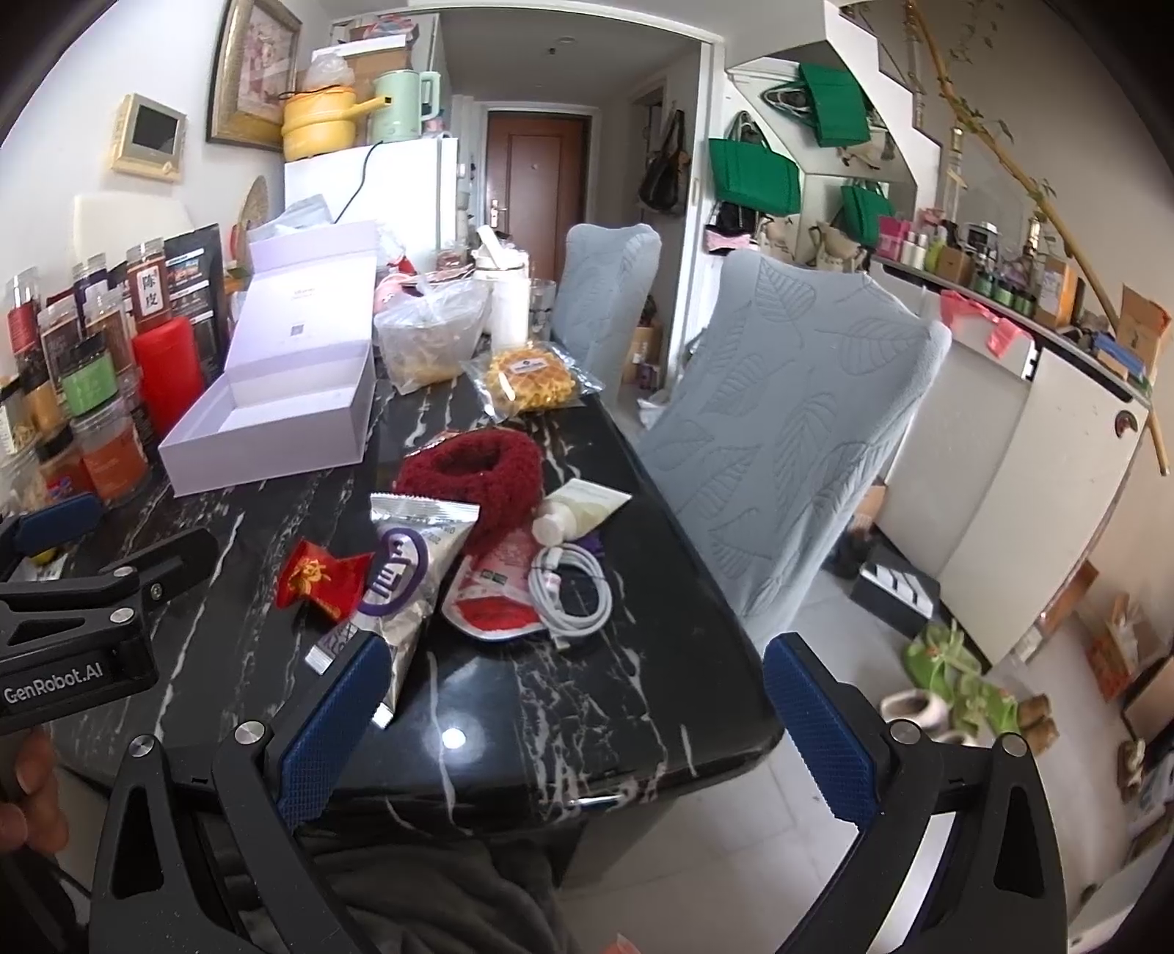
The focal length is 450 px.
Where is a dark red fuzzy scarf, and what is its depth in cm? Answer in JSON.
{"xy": [495, 475], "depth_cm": 26.3}
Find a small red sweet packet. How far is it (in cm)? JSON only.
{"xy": [320, 577], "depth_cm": 23.5}
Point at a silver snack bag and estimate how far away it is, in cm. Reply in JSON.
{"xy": [422, 534], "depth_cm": 22.6}
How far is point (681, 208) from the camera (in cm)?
184.3
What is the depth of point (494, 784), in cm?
17.9
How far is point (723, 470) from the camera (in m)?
0.606
